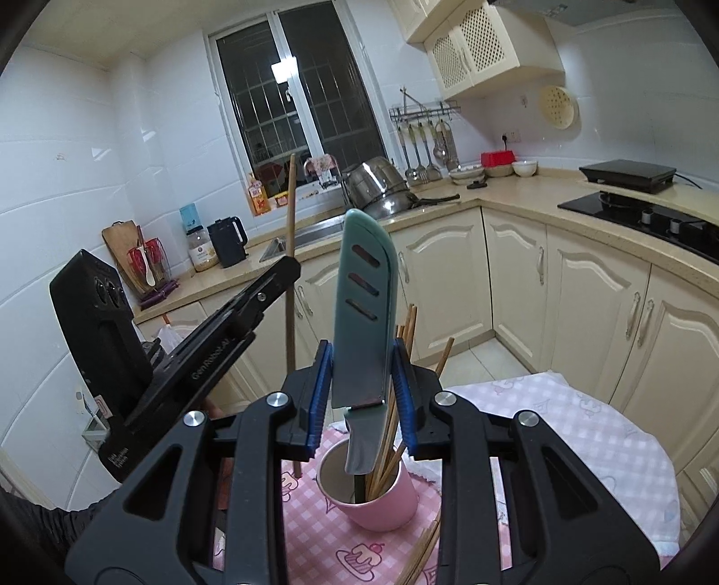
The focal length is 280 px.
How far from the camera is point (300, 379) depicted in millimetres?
90

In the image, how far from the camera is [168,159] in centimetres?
125.7

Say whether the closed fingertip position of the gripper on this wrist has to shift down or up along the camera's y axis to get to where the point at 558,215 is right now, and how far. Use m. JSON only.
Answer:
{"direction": "up", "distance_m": 0.218}

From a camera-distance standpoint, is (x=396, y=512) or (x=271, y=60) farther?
(x=271, y=60)

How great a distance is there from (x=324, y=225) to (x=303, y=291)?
482 millimetres

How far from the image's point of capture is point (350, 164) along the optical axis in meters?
1.610

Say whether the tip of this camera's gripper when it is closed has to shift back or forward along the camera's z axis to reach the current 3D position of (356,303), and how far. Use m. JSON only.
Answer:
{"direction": "back", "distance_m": 0.028}

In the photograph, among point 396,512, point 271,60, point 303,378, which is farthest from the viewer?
point 271,60

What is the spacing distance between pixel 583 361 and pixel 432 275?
72.9 cm

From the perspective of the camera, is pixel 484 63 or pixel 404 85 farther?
pixel 404 85

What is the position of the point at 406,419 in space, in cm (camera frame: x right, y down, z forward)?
(1.3, 4.1, 7.1)

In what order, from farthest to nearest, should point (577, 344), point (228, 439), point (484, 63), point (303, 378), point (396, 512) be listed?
point (484, 63) → point (577, 344) → point (396, 512) → point (303, 378) → point (228, 439)

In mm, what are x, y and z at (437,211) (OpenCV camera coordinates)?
(305, -266, 1084)

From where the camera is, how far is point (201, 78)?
1142mm

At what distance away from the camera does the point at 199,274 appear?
52.86 inches

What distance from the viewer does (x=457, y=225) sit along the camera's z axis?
112.4 cm

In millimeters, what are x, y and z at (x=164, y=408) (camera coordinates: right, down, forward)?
(-83, 55, 84)

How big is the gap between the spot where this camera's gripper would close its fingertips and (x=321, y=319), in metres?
1.064

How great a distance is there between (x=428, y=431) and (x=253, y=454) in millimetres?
46

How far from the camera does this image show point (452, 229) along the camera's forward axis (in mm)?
1127

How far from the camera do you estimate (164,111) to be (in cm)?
114.3

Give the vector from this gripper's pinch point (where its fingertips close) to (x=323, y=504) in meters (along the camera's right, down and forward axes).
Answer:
(-0.050, 0.248, 0.130)

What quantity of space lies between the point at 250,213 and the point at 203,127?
628mm

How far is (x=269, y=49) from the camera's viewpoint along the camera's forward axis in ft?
4.063

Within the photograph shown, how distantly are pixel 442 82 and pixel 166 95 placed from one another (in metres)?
1.719

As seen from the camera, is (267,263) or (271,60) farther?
(271,60)

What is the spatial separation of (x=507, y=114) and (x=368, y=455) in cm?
182.8
